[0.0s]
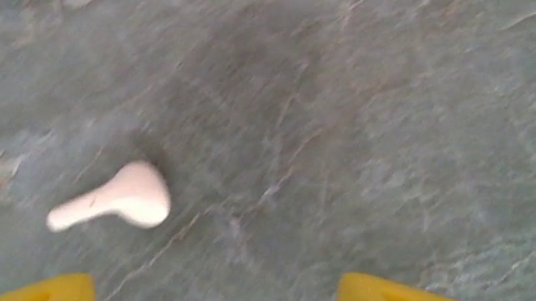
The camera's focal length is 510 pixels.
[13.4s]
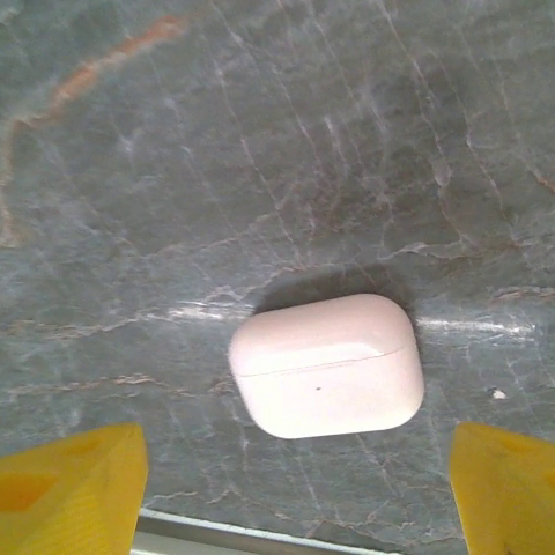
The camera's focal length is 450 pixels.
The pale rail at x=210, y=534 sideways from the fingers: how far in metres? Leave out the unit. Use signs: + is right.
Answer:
-0.038
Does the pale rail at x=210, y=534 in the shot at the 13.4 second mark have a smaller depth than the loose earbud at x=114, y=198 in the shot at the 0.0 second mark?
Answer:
no
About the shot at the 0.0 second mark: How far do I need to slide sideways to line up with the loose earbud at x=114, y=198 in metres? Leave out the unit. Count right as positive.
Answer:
-0.026
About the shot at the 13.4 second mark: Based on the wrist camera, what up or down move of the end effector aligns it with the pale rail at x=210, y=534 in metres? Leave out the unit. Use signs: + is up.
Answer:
-0.117
